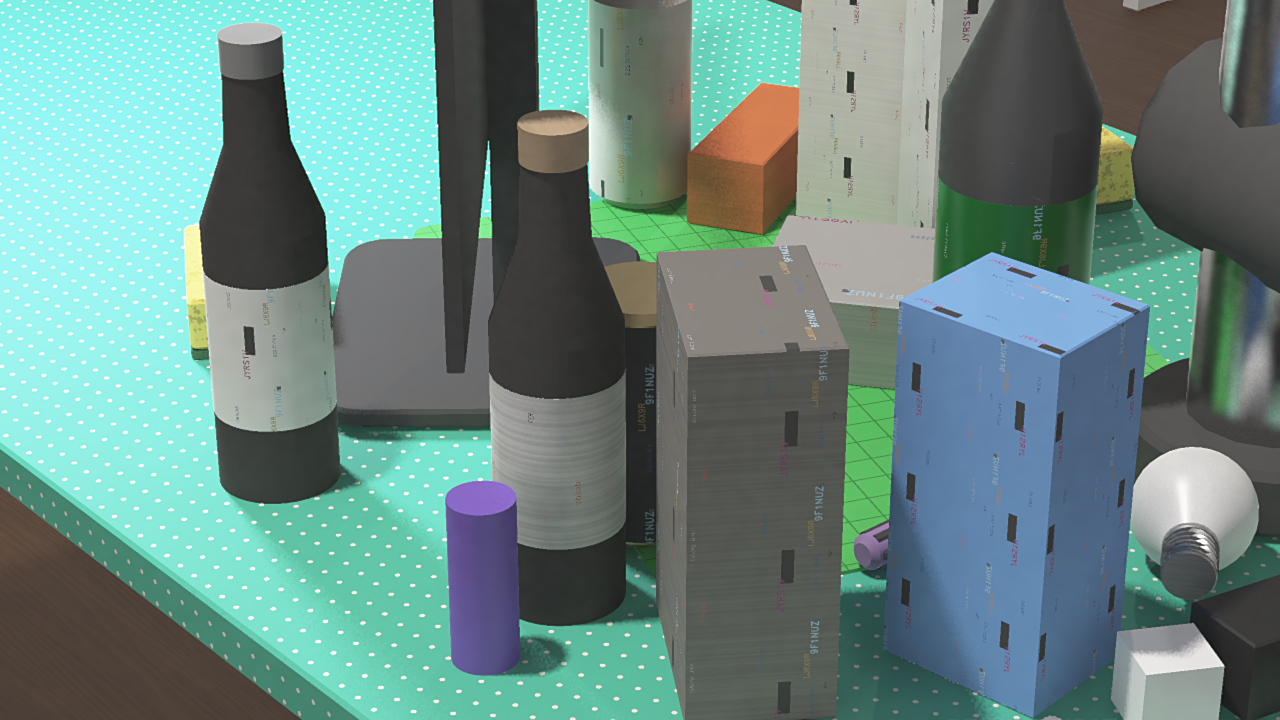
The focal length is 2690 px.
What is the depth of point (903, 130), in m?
1.542
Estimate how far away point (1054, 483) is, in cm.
109.6
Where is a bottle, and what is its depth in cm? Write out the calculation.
Pixel: (267, 288)
Opposite edges: (247, 23), (283, 503)
Size in the image = √((283 − 247)² + (503 − 23)²) = 481 px
True size ≈ 23.6 cm
Distance = focal length × true size / size in the image = 2690 × 23.6 / 481 = 132.0 cm
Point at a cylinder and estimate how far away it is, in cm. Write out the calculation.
Pixel: (483, 577)
Opposite edges: (480, 480), (485, 675)
Size in the image = √((485 − 480)² + (675 − 480)²) = 195 px
True size ≈ 8.7 cm
Distance = focal length × true size / size in the image = 2690 × 8.7 / 195 = 120.0 cm
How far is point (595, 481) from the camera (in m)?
1.185
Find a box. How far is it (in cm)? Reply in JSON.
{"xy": [749, 482], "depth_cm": 109.0}
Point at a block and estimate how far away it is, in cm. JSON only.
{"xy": [747, 163], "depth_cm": 158.0}
